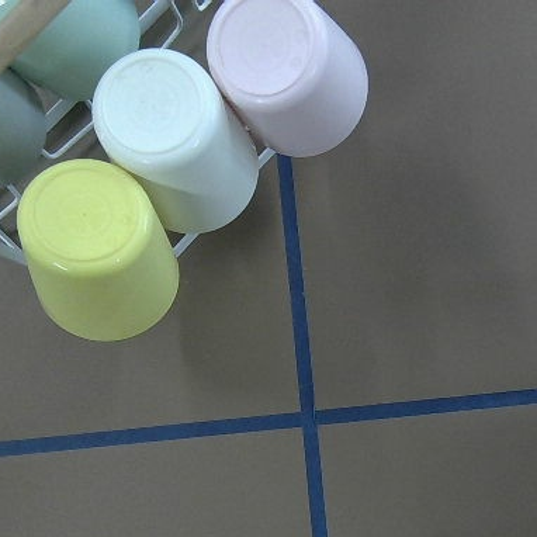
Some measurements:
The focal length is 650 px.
Prompt: In this image, is the yellow cup narrower than 4 in? (yes/no)
Response: Yes.

Prompt: real length of the yellow cup?
Response: 4 in.

Prompt: please estimate depth for the yellow cup
Response: 11 in.

